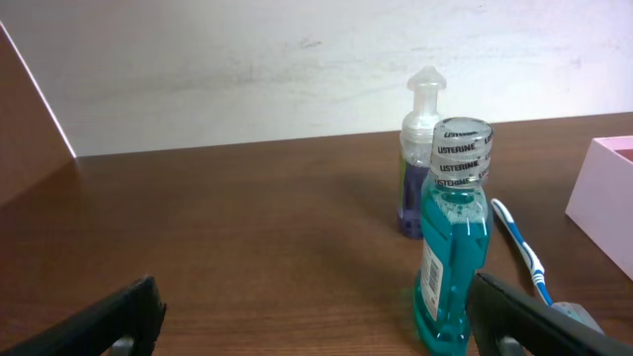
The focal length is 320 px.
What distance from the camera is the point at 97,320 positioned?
0.07 metres

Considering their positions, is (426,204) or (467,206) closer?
(467,206)

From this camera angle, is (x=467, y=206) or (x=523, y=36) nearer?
(x=467, y=206)

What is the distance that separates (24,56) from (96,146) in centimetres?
19.2

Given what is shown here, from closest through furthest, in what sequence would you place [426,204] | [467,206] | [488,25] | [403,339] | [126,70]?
[467,206] < [426,204] < [403,339] < [488,25] < [126,70]

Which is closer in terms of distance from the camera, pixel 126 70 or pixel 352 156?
pixel 352 156

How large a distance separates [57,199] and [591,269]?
2.374 ft

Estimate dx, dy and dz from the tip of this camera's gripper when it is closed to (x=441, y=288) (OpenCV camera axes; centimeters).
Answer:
(7.8, 3.5, 10.4)

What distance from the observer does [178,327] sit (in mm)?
288

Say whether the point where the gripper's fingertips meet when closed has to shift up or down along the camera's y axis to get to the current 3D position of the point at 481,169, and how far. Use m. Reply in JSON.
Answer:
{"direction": "up", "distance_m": 0.038}

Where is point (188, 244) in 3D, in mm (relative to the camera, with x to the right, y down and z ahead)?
(-156, 80, 388)

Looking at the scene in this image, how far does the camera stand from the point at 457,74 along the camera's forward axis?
0.56 m

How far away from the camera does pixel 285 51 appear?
0.55 metres

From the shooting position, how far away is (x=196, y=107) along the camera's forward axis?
0.61 m

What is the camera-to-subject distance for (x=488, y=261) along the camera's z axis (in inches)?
12.33

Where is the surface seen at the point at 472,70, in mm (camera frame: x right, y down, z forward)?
(269, -187, 554)

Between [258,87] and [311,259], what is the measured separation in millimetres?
366

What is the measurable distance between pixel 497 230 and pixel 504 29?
36.2 cm

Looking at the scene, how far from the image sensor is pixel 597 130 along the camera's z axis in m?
0.52

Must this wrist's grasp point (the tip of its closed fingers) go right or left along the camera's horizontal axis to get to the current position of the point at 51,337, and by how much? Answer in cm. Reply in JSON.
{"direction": "left", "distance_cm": 4.9}

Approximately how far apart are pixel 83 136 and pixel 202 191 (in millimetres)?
362

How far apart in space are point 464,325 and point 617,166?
228 mm

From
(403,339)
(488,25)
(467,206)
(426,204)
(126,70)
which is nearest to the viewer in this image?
(467,206)

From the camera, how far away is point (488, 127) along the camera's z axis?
6.71 inches

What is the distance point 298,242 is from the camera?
14.53 inches

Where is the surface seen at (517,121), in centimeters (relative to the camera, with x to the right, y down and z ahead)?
(37.3, -10.6, 59.2)

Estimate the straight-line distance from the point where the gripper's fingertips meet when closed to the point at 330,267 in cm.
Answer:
24.4
